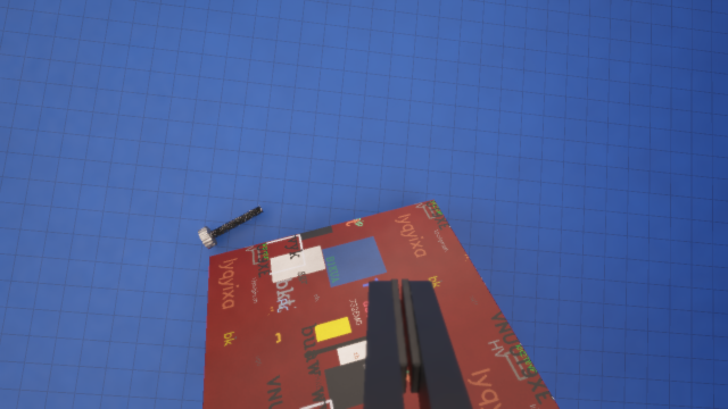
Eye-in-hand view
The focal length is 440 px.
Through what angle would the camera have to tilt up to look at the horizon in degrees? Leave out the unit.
82
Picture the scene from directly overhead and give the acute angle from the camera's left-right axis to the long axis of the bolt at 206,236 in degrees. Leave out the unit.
29
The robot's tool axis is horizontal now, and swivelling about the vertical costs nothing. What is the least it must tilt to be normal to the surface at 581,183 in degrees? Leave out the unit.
90
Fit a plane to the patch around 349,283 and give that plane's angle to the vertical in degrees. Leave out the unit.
45
